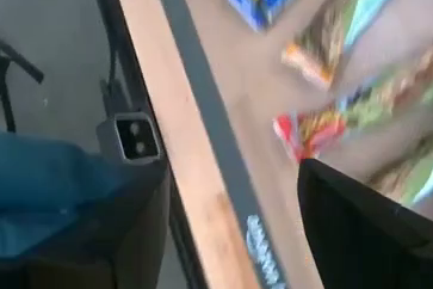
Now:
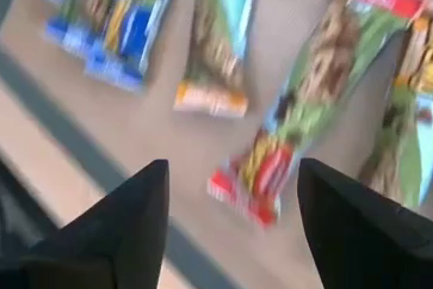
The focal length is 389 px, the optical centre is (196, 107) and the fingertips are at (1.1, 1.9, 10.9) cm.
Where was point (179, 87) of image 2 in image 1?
[289, 46]
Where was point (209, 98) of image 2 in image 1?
[306, 64]
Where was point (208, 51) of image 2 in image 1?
[325, 32]
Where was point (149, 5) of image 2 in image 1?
out of view
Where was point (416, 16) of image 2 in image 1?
out of view
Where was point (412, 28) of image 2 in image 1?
out of view
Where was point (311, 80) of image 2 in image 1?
[387, 89]
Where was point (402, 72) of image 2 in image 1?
out of view
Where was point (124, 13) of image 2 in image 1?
out of view
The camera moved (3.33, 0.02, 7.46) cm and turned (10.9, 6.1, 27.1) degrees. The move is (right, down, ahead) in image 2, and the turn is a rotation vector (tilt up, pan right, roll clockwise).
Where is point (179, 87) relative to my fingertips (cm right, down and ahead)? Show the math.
Same point in image 1: (289, 46)
Lens distortion: small
With the camera's turn undone = (289, 46) rotated by (-10.9, -6.1, -27.1) degrees = (227, 93)
Parallax in x = 227 − 179 = 48 px
Pixels from centre = 227 − 196 = 31 px
Depth = (focal length × move right − pixels from centre × move ahead) / parallax = (389 × 3.33 − 31 × 7.46) / 48 = (1295.37 − 231.26) / 48 = 1064.11 / 48 = 22.2 cm
Right of the camera = (x − centre x) × depth / focal length = (179 − 196) × 22.2 / 389 = -1.0 cm
Down from the camera = (y − centre y) × depth / focal length = (87 − 107) × 22.2 / 389 = -1.1 cm
From the fingertips = (right, down, depth) − fingertips = (-1.0, -1.1, 22.2) − (1.1, 1.9, 10.9) = (-2.1, -3.0, 11.3) cm
Between the fingers? no
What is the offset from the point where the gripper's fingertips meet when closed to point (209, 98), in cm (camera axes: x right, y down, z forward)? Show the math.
Same point in image 1: (306, 64)
Lens distortion: small
With the camera's turn undone = (306, 64) rotated by (-10.9, -6.1, -27.1) degrees = (249, 101)
Parallax in x = 249 − 209 = 40 px
Pixels from centre = 249 − 196 = 53 px
Depth = (focal length × move right − pixels from centre × move ahead) / parallax = (389 × 3.33 − 53 × 7.46) / 40 = (1295.37 − 395.38) / 40 = 899.99 / 40 = 22.5 cm
Right of the camera = (x − centre x) × depth / focal length = (209 − 196) × 22.5 / 389 = 0.8 cm
Down from the camera = (y − centre y) × depth / focal length = (98 − 107) × 22.5 / 389 = -0.5 cm
From the fingertips = (right, down, depth) − fingertips = (0.8, -0.5, 22.5) − (1.1, 1.9, 10.9) = (-0.3, -2.4, 11.6) cm
Between the fingers? no
